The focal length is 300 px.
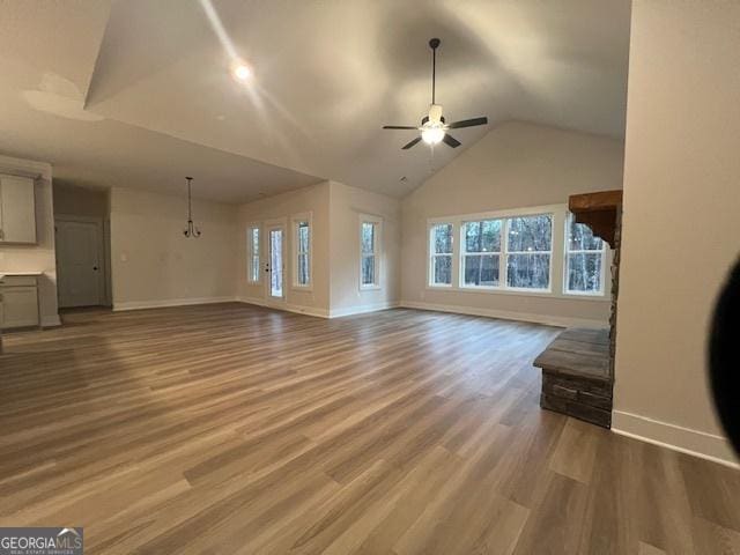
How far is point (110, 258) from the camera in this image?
6.48 meters

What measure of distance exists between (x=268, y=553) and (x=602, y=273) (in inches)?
216

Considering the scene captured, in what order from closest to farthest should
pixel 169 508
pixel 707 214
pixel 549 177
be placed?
pixel 169 508 < pixel 707 214 < pixel 549 177

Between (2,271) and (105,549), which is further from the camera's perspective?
(2,271)

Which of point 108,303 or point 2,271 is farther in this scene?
point 108,303

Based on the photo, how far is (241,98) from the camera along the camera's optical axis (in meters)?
3.50

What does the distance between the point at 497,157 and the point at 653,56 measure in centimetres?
416

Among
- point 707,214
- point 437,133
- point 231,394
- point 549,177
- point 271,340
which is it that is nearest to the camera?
point 707,214

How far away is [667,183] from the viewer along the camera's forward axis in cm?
166

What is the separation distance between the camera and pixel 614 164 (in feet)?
14.8

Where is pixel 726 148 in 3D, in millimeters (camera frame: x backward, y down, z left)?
(-1511, -652, -1803)

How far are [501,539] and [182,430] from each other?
5.75ft

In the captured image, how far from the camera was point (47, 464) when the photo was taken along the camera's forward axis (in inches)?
58.1

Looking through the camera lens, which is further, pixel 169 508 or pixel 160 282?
pixel 160 282

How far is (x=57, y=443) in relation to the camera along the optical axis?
1.65 meters

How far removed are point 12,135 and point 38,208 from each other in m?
1.30

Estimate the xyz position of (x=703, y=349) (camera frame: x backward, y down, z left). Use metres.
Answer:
(-1.55, 0.38, -1.73)

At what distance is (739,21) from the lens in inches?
58.2

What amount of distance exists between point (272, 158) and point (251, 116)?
928 mm

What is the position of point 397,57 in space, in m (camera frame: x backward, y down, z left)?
(-3.42, -2.52, -0.31)

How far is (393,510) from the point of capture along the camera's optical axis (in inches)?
47.5

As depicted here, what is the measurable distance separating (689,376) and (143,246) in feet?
27.7

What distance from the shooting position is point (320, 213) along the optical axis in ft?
19.1
